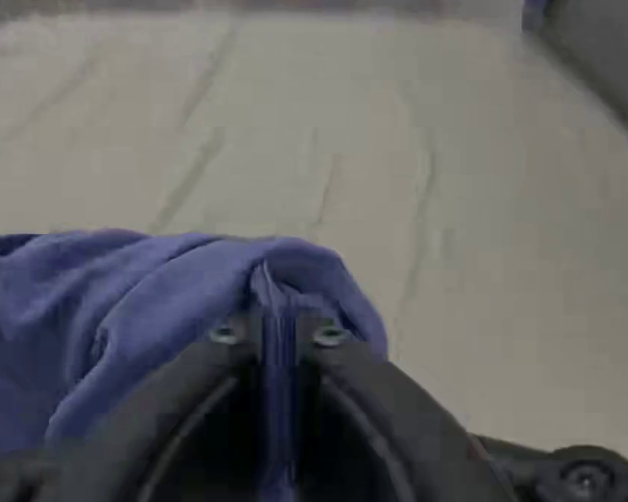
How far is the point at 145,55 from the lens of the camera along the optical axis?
3.022ft

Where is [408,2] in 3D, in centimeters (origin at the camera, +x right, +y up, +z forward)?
(87.1, 207.3, 313.1)

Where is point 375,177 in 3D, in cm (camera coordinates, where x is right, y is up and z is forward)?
(9.3, 10.8, 62.6)

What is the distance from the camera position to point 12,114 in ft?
2.331

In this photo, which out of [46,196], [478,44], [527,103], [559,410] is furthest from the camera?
[478,44]

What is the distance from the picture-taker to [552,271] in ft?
1.652

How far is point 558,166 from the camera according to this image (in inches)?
25.63

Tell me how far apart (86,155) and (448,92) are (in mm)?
724

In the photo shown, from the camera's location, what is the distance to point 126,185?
590mm

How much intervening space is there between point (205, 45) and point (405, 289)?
2.756ft

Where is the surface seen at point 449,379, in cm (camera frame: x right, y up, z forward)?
(13.5, -13.5, 41.3)

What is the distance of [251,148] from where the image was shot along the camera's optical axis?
66.6cm

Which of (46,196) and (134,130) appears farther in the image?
(134,130)

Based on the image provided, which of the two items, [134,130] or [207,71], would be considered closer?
[134,130]

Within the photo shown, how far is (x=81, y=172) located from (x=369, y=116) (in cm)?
51.6

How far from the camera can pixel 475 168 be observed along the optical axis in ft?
2.123

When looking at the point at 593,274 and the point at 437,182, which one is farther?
the point at 437,182

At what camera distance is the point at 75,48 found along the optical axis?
37.65 inches

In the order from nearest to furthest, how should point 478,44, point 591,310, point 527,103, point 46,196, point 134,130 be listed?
point 591,310
point 46,196
point 134,130
point 527,103
point 478,44

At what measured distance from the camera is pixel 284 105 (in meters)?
0.761

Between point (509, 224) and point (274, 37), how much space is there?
80.3cm

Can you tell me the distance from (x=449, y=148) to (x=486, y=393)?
42.7cm

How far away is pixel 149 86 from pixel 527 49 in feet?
3.419
